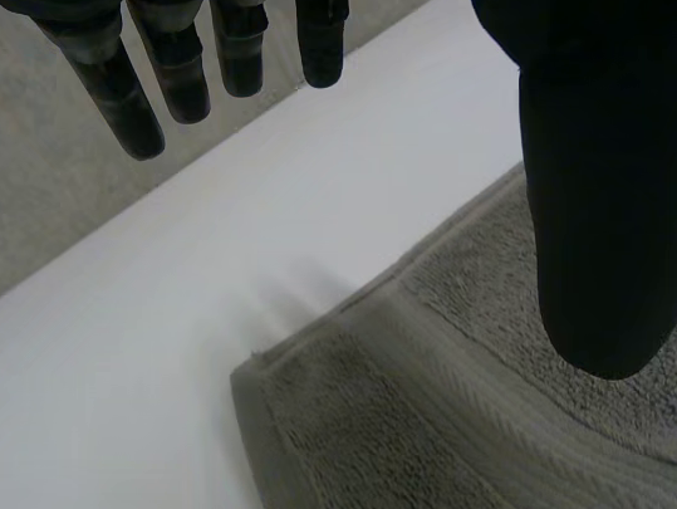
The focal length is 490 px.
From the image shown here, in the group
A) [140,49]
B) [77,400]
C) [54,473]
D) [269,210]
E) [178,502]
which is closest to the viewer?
[178,502]

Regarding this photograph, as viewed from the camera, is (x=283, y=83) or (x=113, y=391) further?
(x=283, y=83)

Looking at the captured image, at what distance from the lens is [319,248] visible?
1.149 feet

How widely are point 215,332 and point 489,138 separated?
23.6cm

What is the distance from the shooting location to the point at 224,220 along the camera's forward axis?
46.3 centimetres

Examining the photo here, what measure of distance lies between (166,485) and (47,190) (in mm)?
442

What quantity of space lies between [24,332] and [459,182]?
42.5cm

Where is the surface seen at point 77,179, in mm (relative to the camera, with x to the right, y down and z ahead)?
(-305, -88, 576)

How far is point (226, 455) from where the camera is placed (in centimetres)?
25.1

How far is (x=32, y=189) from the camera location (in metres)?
0.56

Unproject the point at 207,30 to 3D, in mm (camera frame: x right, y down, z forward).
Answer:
(-155, -265, 593)

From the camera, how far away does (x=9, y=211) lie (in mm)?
552

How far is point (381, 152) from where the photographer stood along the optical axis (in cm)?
41.4

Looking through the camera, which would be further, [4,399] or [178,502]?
[4,399]

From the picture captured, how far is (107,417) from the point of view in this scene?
1.011 feet

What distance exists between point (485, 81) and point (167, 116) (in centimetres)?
37.6

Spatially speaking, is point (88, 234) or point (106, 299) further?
point (88, 234)

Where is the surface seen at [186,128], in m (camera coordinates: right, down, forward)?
(-0.189, -0.156, 0.618)

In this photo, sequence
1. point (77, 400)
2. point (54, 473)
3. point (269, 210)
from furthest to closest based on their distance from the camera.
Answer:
1. point (269, 210)
2. point (77, 400)
3. point (54, 473)

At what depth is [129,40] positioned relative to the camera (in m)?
0.56

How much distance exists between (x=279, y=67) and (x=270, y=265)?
0.38 meters

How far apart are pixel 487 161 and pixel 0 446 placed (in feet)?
1.28

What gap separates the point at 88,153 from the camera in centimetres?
57.4
